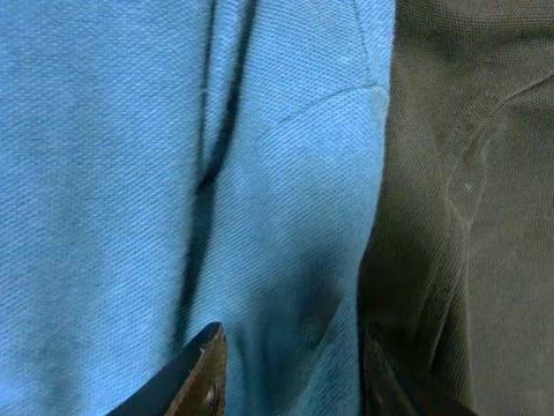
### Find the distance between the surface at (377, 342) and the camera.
0.079 meters

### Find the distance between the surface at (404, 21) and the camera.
0.116 meters

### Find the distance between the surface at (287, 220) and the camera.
0.102 meters

